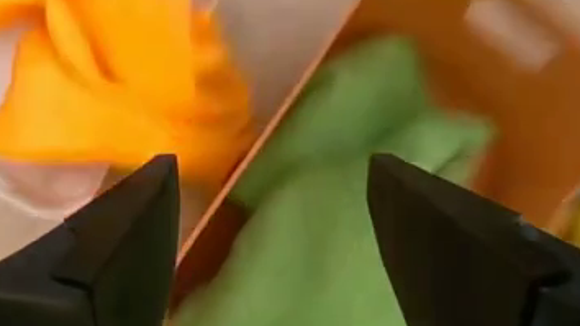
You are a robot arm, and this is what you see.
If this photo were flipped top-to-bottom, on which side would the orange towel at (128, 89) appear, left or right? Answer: Left
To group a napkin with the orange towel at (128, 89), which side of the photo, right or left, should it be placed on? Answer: Left
